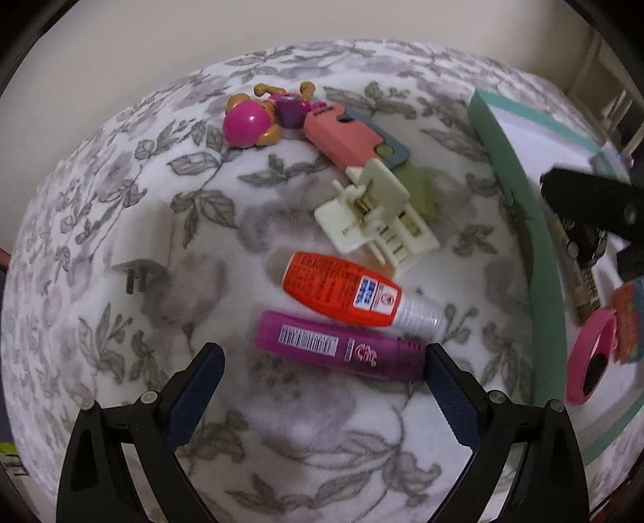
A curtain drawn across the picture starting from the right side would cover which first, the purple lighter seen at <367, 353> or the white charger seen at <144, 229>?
The purple lighter.
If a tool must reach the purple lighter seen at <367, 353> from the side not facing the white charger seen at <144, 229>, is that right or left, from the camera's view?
Right.
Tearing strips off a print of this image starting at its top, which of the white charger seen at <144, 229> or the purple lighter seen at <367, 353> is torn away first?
The white charger.
